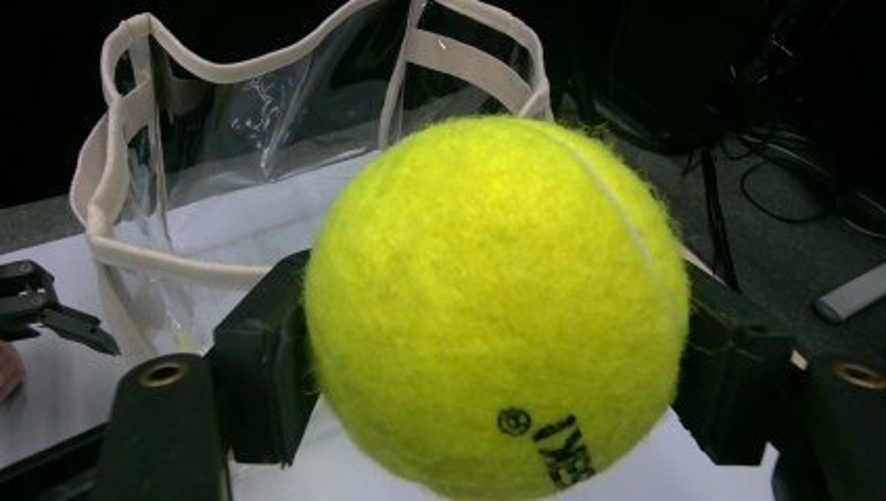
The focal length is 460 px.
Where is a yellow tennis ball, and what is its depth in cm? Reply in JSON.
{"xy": [492, 303], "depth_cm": 6.0}
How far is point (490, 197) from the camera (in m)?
0.062
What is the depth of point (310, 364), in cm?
8.1
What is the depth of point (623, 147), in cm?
154.5
